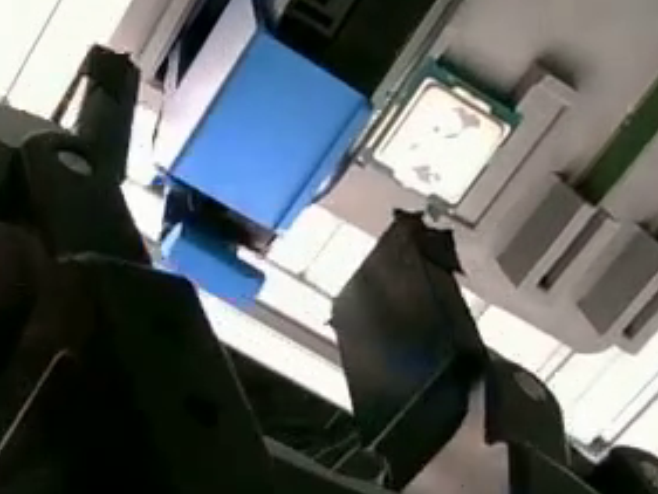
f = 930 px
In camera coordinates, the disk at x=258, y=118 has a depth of fourteen centimetres.
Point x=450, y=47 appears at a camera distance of thirty centimetres.
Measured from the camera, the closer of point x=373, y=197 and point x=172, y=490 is point x=172, y=490.
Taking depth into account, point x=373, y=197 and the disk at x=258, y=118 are seventeen centimetres apart.
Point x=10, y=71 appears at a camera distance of twenty-nine centimetres.
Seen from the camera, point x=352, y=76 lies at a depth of fourteen centimetres.
